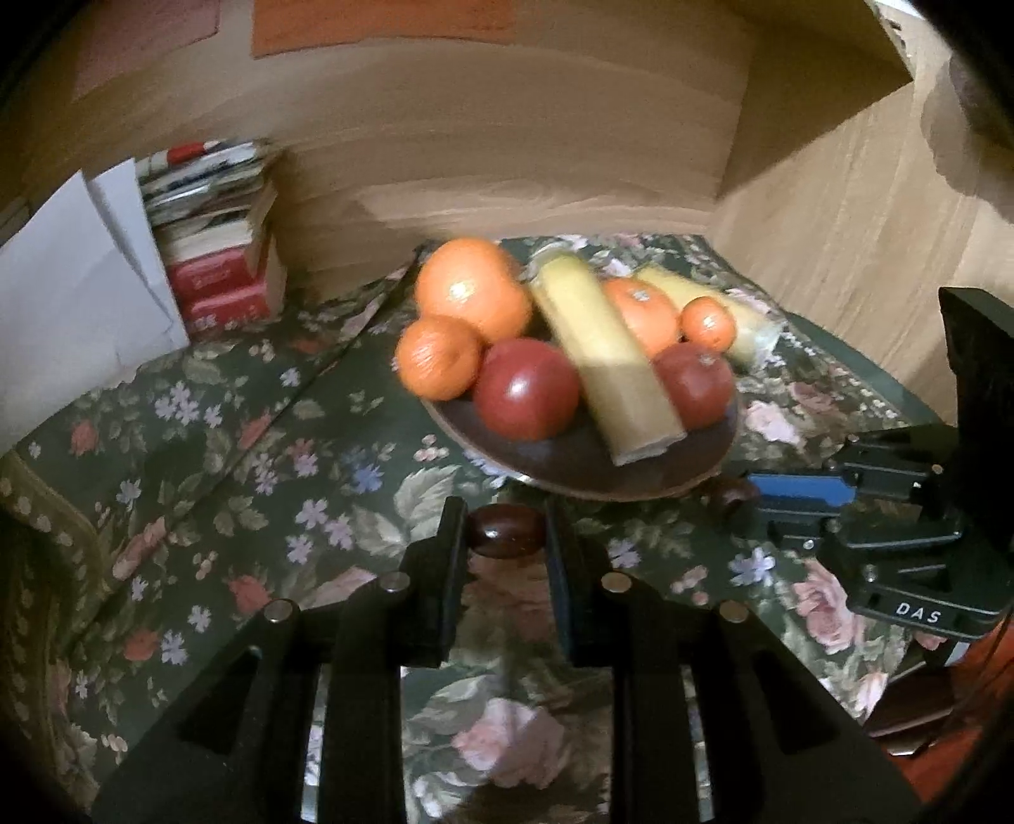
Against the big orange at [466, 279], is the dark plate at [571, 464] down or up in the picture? Down.
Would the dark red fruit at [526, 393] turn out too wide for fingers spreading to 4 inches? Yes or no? No.
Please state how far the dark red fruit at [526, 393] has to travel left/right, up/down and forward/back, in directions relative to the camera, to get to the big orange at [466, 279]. Left by 1.1 inches / up by 2.2 inches / forward by 0.7 inches.
